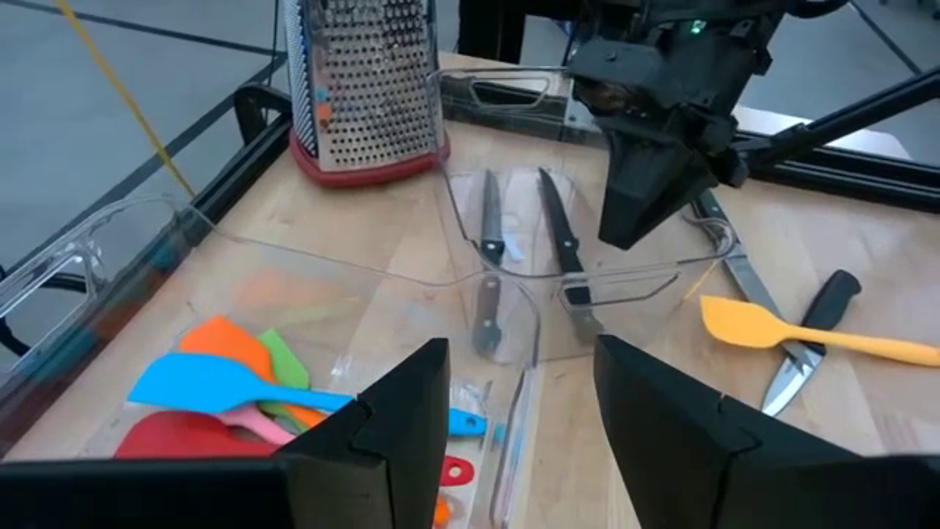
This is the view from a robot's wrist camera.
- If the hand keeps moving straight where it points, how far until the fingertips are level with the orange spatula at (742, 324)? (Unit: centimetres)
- Estimated 22.7 cm.
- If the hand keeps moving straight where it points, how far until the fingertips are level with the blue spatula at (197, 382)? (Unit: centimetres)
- Estimated 14.6 cm.
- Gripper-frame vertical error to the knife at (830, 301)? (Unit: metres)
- You'd move 0.103 m down.
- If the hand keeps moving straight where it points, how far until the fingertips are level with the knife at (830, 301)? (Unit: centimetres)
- Estimated 26.2 cm.
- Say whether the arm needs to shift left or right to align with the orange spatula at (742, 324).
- I'd say right.
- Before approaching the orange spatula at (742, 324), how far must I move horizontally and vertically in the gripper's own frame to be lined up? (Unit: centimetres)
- Move 19.3 cm right and 10.6 cm down.
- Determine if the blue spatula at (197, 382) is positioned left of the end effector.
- yes
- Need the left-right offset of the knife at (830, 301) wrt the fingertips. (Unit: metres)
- That's 0.284 m right.
